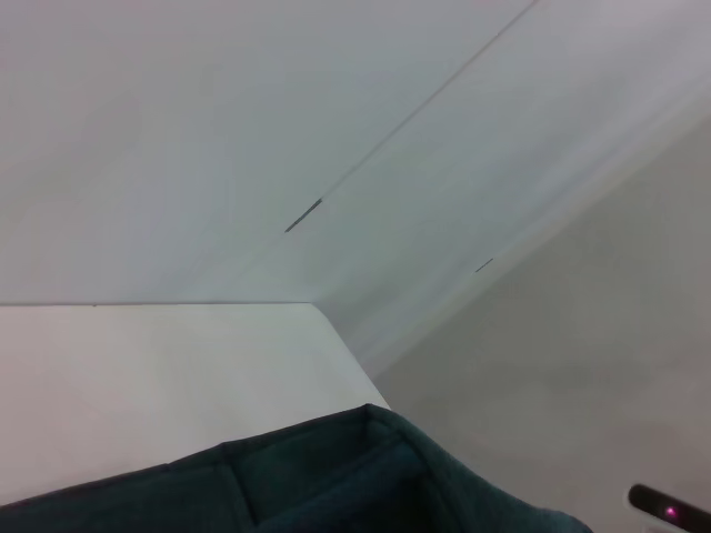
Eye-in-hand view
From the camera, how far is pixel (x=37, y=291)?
Close to 0.433 metres.
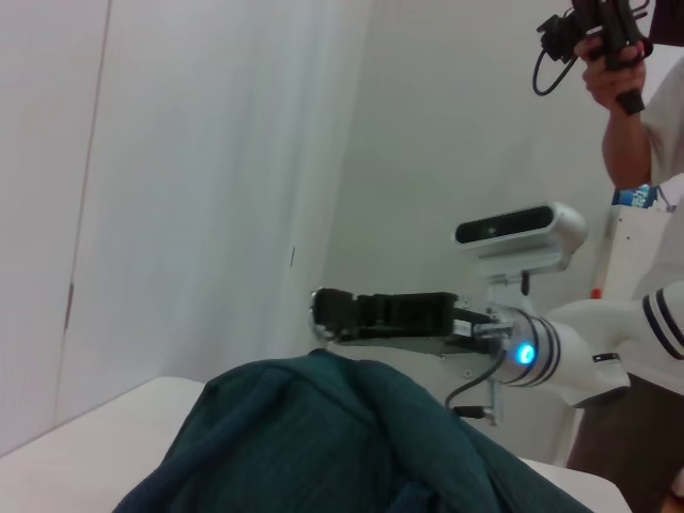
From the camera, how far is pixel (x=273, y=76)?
Close to 0.960 metres.
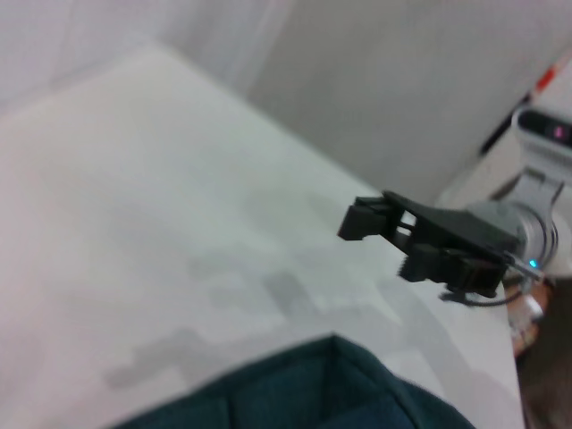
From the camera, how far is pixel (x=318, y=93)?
Close to 1.501 metres.
